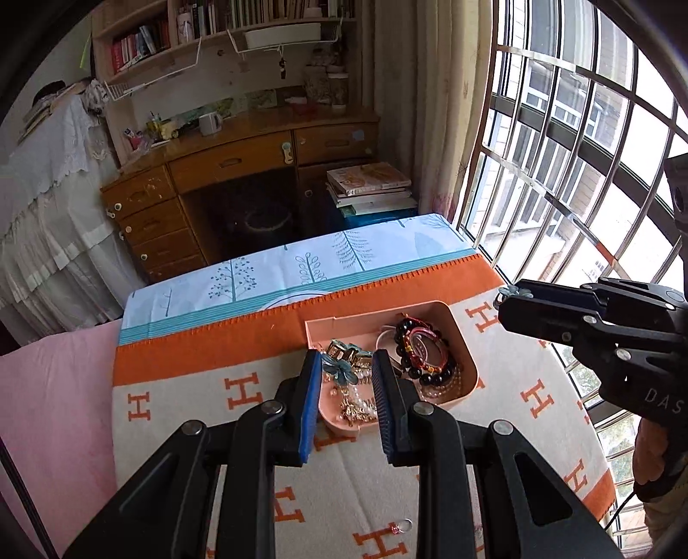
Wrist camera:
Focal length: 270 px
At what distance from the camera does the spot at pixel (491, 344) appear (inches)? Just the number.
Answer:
12.8
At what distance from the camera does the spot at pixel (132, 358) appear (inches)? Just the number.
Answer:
12.3
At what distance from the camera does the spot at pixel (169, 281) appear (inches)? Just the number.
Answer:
16.6
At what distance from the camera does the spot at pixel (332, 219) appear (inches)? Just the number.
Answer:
39.7
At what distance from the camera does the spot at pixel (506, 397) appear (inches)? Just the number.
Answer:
10.7
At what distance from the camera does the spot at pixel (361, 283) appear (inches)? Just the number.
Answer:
15.8
